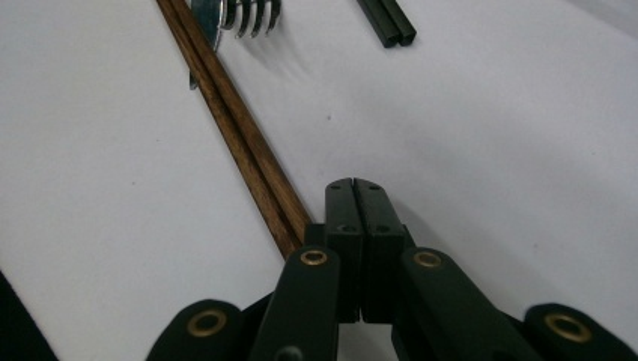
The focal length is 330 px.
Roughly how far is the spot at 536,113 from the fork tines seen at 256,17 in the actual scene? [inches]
Approximately 5in
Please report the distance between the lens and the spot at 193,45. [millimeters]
Approximately 139mm
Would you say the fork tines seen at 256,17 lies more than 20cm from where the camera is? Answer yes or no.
No
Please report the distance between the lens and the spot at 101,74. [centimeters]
Approximately 14cm
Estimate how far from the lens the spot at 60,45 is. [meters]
Approximately 0.15m
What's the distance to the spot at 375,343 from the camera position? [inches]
Approximately 3in
